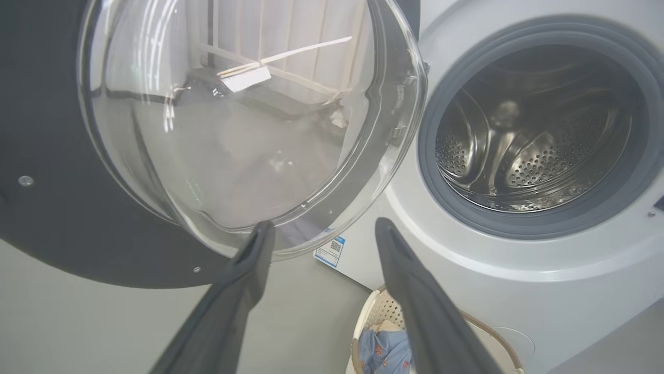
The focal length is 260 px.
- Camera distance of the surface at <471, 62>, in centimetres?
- 34.8 cm
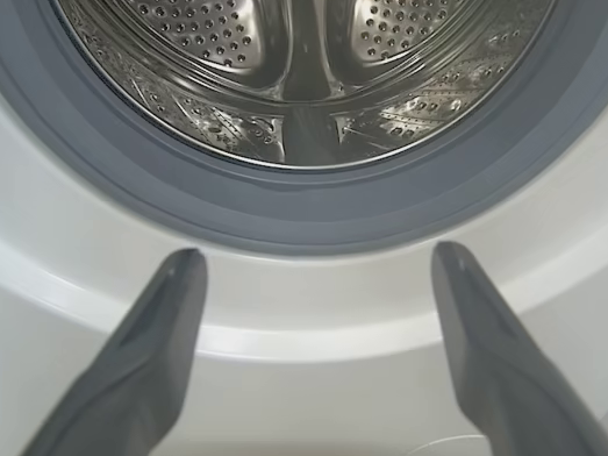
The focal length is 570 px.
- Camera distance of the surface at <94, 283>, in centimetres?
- 34.7 cm
